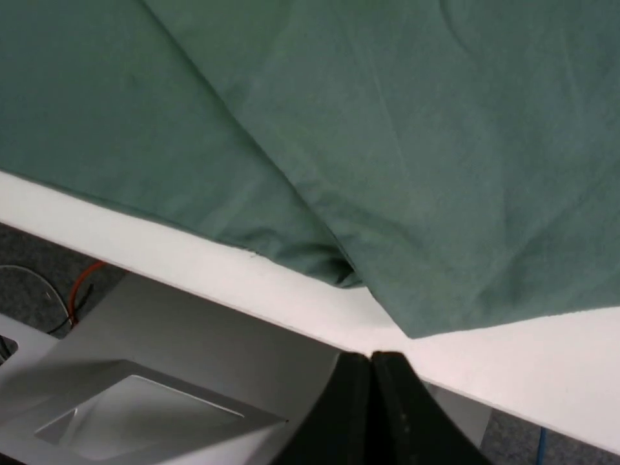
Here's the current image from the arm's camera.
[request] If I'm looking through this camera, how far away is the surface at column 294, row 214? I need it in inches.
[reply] 9.3 inches.
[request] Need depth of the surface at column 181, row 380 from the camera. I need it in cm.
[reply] 49.8 centimeters.
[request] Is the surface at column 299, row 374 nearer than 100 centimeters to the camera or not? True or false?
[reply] True.
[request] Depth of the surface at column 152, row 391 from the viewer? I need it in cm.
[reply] 48.4 centimeters.
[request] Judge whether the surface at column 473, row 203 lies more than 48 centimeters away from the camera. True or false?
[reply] False.
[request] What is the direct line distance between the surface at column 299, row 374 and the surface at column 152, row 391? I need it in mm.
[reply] 126 millimeters.
